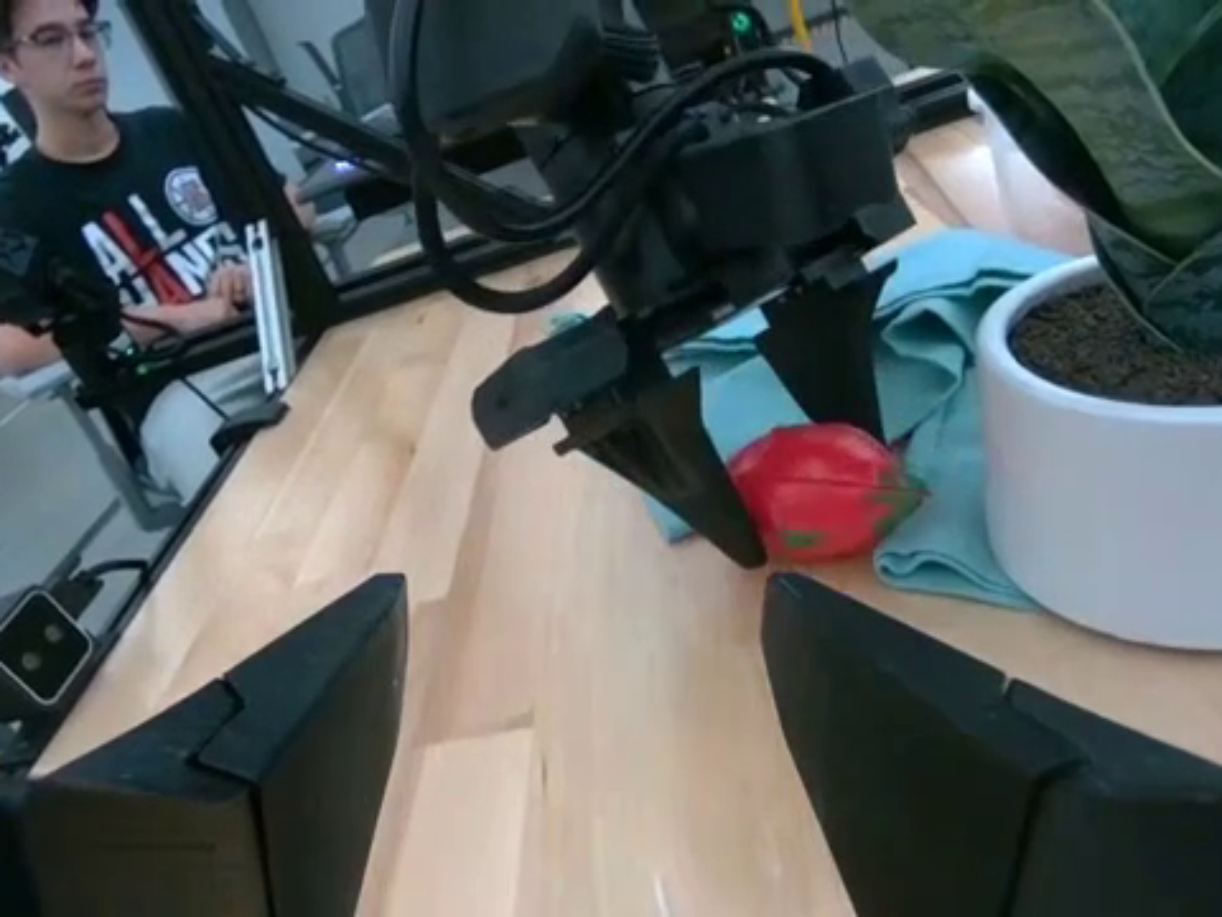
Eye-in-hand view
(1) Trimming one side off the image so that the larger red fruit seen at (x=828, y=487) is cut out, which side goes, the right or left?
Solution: right
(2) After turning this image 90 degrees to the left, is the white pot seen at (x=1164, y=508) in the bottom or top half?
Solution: top
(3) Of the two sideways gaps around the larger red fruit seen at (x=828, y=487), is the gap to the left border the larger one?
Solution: yes
